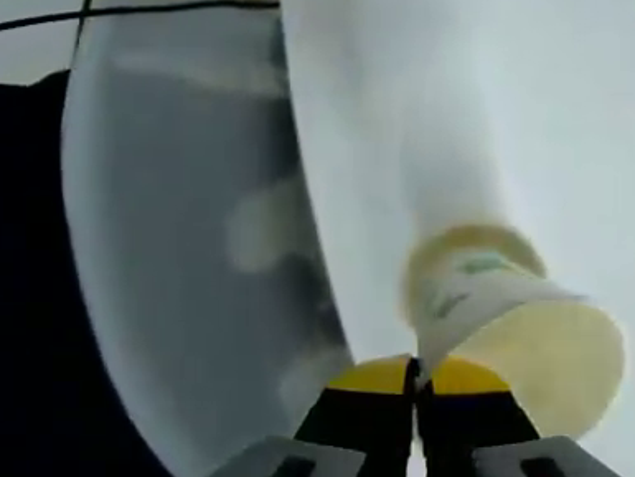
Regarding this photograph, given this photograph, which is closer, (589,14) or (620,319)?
(589,14)

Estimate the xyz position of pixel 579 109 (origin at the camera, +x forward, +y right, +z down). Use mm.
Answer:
(186, 185, -92)

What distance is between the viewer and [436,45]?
21.9 cm

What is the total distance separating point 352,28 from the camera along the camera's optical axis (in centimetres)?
24.1

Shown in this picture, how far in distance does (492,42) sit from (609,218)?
16.3 cm

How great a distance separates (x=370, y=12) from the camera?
23.3 cm

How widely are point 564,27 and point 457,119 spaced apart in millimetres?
119

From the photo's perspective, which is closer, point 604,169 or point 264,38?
point 604,169

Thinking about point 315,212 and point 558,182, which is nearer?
point 558,182

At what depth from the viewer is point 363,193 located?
0.258 m

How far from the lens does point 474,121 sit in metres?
0.219

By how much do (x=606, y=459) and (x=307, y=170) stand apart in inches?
16.33

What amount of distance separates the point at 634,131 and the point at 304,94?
0.265m

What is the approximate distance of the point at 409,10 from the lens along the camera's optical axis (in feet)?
0.726

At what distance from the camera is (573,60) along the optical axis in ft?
0.592

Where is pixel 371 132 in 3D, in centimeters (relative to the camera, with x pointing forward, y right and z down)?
(24.9, 3.9, -7.8)

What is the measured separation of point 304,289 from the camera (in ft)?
1.015

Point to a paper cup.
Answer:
(515,329)
